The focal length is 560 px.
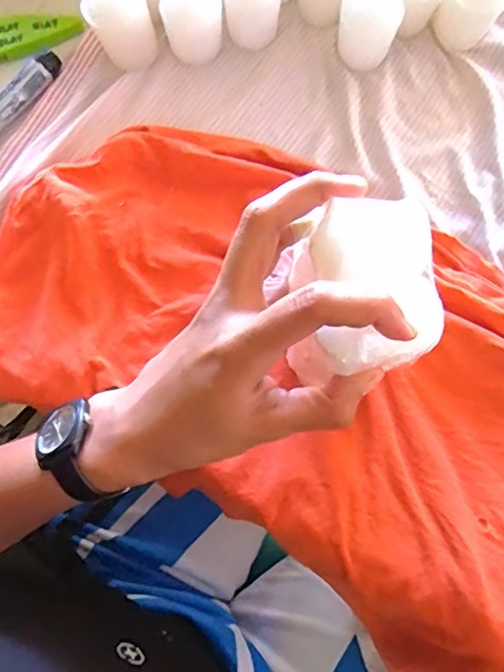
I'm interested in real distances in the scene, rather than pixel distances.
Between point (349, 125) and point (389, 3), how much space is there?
0.242ft

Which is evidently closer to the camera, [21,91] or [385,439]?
[385,439]

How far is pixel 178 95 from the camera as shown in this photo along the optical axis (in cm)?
37.1

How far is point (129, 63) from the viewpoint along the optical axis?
1.201 feet

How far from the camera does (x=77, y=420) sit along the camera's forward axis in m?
0.27

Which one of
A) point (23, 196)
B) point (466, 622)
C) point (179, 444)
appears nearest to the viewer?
point (179, 444)

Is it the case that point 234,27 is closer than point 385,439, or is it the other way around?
point 385,439

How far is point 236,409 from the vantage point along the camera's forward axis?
24.1cm

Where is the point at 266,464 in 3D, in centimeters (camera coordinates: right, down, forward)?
(0.8, 7.1, 31.3)

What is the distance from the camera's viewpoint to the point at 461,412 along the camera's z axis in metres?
0.32

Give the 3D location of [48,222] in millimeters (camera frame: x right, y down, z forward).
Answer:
(-122, -68, 332)

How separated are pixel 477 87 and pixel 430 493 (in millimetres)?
264

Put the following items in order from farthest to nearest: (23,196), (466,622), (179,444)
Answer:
(23,196)
(466,622)
(179,444)

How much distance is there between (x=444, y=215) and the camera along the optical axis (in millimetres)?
355

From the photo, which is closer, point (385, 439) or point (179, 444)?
point (179, 444)

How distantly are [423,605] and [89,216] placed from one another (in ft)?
0.94

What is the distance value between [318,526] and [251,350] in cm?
13.4

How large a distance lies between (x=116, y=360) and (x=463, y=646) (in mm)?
247

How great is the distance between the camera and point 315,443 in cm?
31.6

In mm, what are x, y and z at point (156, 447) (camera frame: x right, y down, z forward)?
(-44, 51, 258)

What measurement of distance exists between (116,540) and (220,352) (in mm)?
275

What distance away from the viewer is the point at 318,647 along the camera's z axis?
444mm

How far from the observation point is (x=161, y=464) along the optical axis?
10.38 inches
